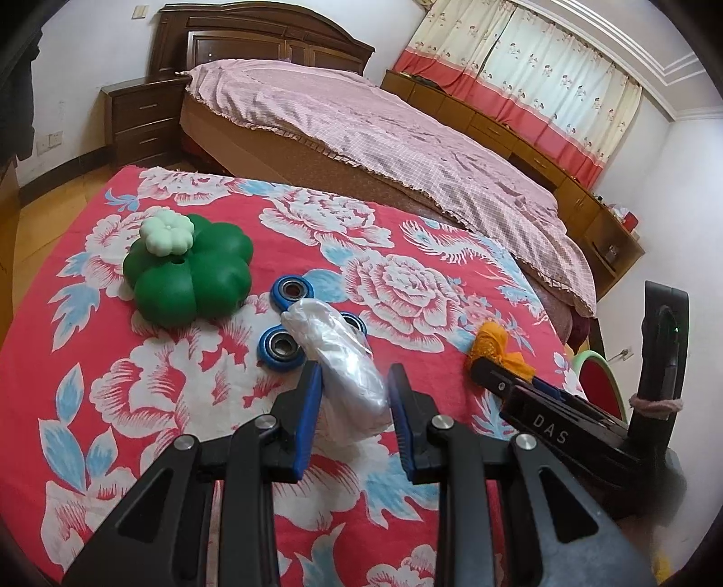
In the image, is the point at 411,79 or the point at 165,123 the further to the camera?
the point at 411,79

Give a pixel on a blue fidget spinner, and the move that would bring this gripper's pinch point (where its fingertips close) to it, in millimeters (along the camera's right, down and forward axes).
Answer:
[273,357], offset (-48, -1, 21)

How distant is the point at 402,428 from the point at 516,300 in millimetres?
293

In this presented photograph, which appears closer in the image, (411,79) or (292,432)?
(292,432)

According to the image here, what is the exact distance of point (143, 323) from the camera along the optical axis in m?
0.135

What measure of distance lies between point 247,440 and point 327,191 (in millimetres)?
781

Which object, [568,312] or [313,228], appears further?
[568,312]

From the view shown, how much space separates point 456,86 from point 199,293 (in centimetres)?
333.9

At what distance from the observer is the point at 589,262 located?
183.8 centimetres

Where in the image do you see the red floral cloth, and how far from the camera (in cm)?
(136, 407), 10.4 cm

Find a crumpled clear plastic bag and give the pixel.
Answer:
(337, 361)

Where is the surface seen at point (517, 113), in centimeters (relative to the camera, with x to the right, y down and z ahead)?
(172.8, -200.8, 213.6)

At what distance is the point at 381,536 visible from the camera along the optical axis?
0.106 m

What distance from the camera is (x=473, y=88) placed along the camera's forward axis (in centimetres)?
221.7

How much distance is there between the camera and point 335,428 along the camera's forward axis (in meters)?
0.118

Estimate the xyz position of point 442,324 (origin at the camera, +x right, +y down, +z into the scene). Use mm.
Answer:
(71, 22, 227)

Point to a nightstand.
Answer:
(140, 118)

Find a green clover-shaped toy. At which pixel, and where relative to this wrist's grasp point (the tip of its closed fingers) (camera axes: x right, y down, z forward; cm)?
[190, 271], offset (-9.9, -5.1, 1.2)

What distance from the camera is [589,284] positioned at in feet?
1.948

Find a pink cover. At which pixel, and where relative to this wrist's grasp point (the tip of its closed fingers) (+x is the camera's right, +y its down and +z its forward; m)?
(384, 136), offset (0.086, -0.557, 0.649)

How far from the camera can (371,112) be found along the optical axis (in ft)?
3.751

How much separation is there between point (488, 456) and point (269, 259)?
193 millimetres

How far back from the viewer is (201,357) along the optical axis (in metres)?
0.139
